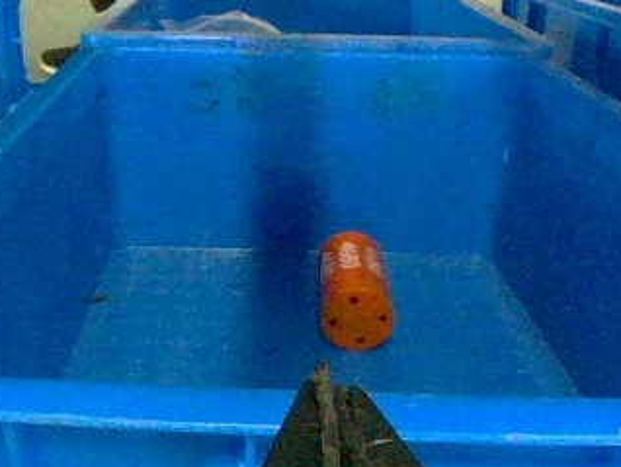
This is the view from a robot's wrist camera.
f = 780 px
[request] Who's farther from the camera here, the spot at (500, 169) or the spot at (618, 446)?
[reply] spot at (500, 169)
[request] Who's farther from the camera here, the spot at (96, 424) or the spot at (102, 327)?
[reply] spot at (102, 327)
[request] Who's farther from the camera here, the spot at (207, 348) or the spot at (473, 141)?
[reply] spot at (473, 141)
[request] What's the camera's distance to the spot at (475, 340) in cm? Number only.
[reply] 51.0
[request] What is the Euclidean distance between the spot at (500, 169) and the spot at (475, 340) in cm? Number only.
[reply] 14.1
[request] Roughly how far is the spot at (207, 348) from the spot at (473, 141) in the actual scene in cm? Number only.
[reply] 24.6
